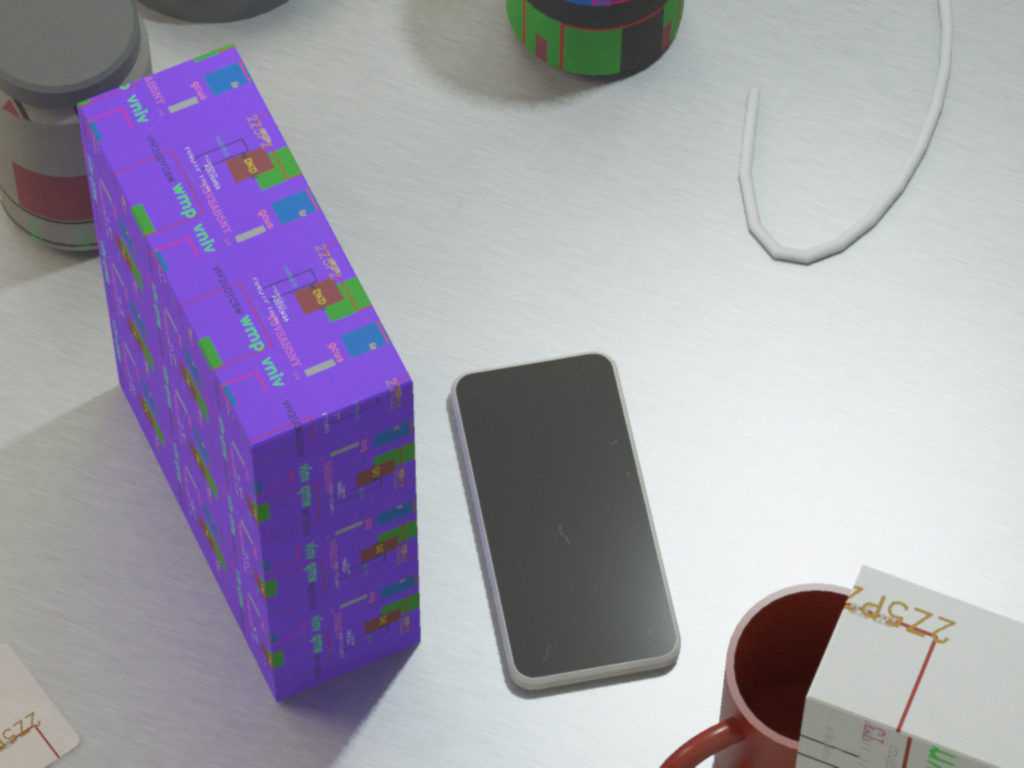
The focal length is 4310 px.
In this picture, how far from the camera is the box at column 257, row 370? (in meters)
1.50

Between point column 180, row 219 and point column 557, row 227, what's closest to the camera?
point column 180, row 219

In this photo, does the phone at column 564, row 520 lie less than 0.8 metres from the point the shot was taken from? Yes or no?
no

